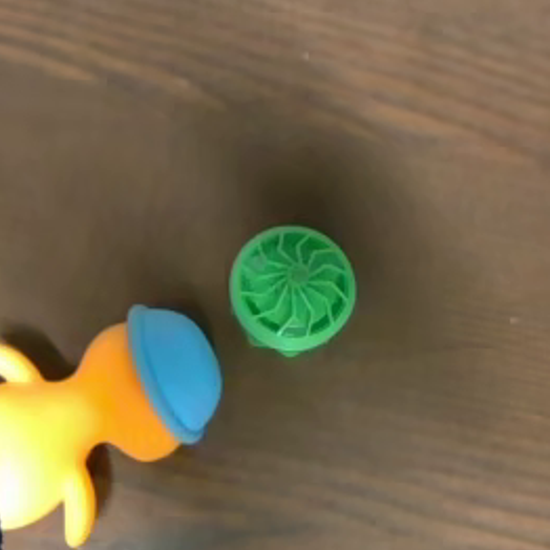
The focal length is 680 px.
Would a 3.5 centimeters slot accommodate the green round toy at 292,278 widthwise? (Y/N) N
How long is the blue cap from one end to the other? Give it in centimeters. 4.7 centimeters
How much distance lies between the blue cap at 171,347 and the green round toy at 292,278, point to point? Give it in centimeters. 5.8 centimeters
